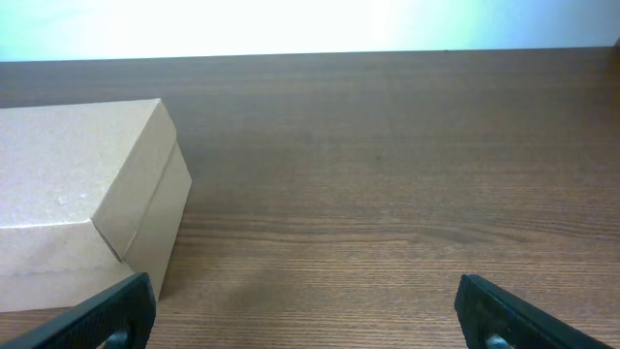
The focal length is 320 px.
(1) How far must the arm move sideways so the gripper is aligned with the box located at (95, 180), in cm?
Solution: 13.1 centimeters left.
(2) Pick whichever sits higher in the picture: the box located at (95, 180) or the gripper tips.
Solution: The box located at (95, 180).
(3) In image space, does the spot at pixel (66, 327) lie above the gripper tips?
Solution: No.
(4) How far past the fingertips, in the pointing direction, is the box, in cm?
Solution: Roughly 10.1 centimeters.
